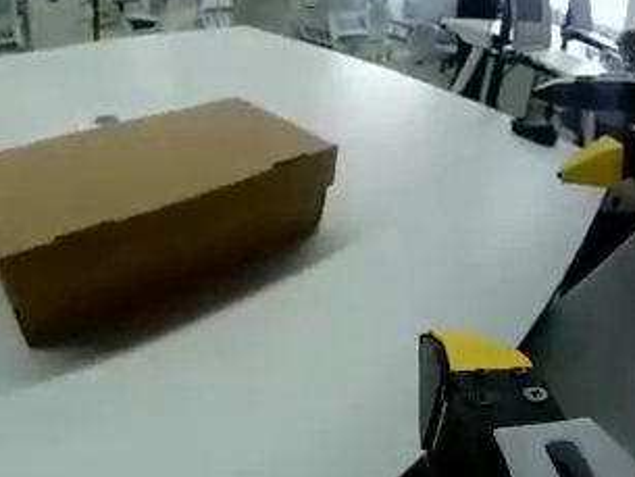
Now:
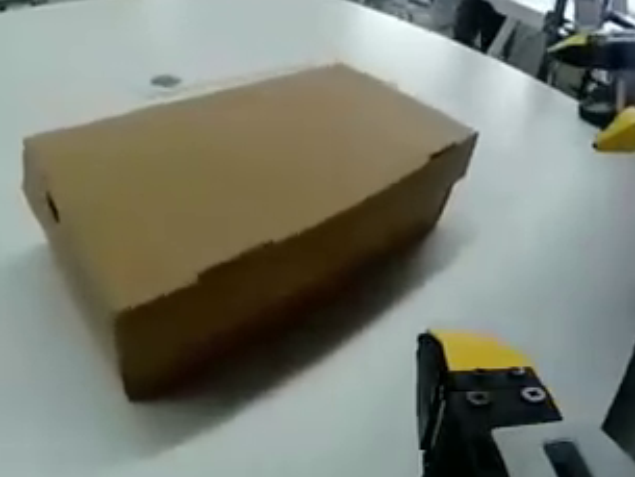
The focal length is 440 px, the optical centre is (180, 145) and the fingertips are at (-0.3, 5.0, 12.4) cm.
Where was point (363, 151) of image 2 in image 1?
[220, 161]
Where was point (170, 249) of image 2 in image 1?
[49, 223]
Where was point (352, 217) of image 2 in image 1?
[197, 208]
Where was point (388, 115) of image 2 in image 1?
[257, 134]
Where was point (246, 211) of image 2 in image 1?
[106, 201]
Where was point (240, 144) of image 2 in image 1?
[120, 159]
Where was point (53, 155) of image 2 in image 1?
out of view
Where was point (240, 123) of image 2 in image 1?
[127, 144]
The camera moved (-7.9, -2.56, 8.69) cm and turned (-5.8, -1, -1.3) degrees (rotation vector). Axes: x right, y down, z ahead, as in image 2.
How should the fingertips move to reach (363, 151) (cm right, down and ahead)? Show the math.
Match in image 1: (220, 161)
Lens distortion: too large to triangulate
Estimated depth ≈ 26.4 cm
Right of the camera ≈ 11.7 cm
Down from the camera ≈ 0.3 cm
Offset = (right, down, depth) - fingertips = (11.7, 0.3, 26.4) - (-0.3, 5.0, 12.4) = (12.0, -4.7, 14.0) cm
Between the fingers? no
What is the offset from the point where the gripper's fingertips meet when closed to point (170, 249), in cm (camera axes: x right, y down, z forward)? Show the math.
Match in image 1: (49, 223)
Lens distortion: too large to triangulate
Estimated depth ≈ 19.2 cm
Right of the camera = (x - centre x) × depth / focal length = (170 - 180) × 19.2 / 440 = -0.4 cm
Down from the camera = (y - centre y) × depth / focal length = (249 - 145) × 19.2 / 440 = 4.5 cm
Offset = (right, down, depth) - fingertips = (-0.4, 4.5, 19.2) - (-0.3, 5.0, 12.4) = (-0.1, -0.5, 6.8) cm
Between the fingers? no
